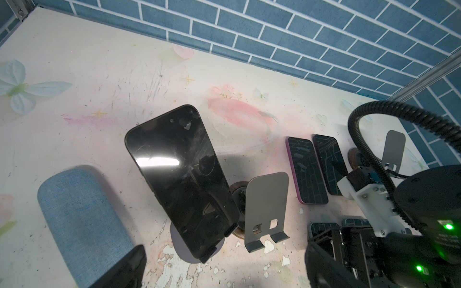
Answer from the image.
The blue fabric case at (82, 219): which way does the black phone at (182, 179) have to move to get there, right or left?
Left
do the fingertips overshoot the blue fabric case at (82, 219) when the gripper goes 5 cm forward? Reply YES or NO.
NO
